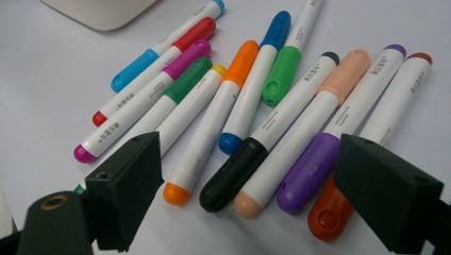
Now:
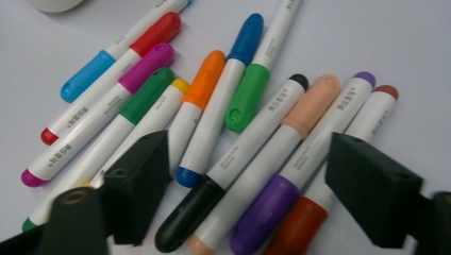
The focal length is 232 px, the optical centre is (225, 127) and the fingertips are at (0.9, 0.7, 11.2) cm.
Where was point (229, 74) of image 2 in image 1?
[263, 57]
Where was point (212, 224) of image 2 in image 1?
[259, 180]
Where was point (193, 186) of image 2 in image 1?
[234, 150]
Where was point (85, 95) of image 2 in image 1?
[132, 84]
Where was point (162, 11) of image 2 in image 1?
[199, 17]
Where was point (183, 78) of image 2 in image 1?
[220, 64]
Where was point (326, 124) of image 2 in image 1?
[363, 88]
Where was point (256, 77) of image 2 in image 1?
[289, 56]
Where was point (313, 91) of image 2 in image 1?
[345, 63]
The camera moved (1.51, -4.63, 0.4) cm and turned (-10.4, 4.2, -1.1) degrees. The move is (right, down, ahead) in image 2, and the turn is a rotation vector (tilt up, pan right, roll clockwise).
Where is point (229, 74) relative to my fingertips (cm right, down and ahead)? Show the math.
Match in image 1: (263, 57)
Lens distortion: small
Corrected for the turn = (263, 57) rotated by (10.4, -4.2, 1.1) degrees = (250, 9)
Disparity in y = 9 - 74 = -65 px
Pixels from centre = 9 - 127 = -118 px
Depth = (focal length * move down - pixels from centre * move ahead) / disparity = (232 * (-4.63) - (-118) * 0.4) / (-65) = (-1074.16 - (-47.2)) / (-65) = -1026.96 / (-65) = 15.8 cm
Right of the camera = (x - centre x) * depth / focal length = (229 - 225) * 15.8 / 232 = 0.3 cm
Down from the camera = (y - centre y) * depth / focal length = (74 - 127) * 15.8 / 232 = -3.6 cm
Offset = (right, down, depth) - fingertips = (0.3, -3.6, 15.8) - (0.9, 0.7, 11.2) = (-0.6, -4.3, 4.6) cm
Between the fingers? no
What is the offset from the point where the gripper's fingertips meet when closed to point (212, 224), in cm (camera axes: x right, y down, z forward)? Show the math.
Match in image 1: (259, 180)
Lens distortion: small
Corrected for the turn = (259, 180) rotated by (10.4, -4.2, 1.1) degrees = (241, 137)
Disparity in y = 137 - 224 = -87 px
Pixels from centre = 137 - 127 = 10 px
Depth = (focal length * move down - pixels from centre * move ahead) / disparity = (232 * (-4.63) - 10 * 0.4) / (-87) = (-1074.16 - 4) / (-87) = -1078.16 / (-87) = 12.4 cm
Right of the camera = (x - centre x) * depth / focal length = (212 - 225) * 12.4 / 232 = -0.7 cm
Down from the camera = (y - centre y) * depth / focal length = (224 - 127) * 12.4 / 232 = 5.2 cm
Offset = (right, down, depth) - fingertips = (-0.7, 5.2, 12.4) - (0.9, 0.7, 11.2) = (-1.6, 4.5, 1.2) cm
Between the fingers? no
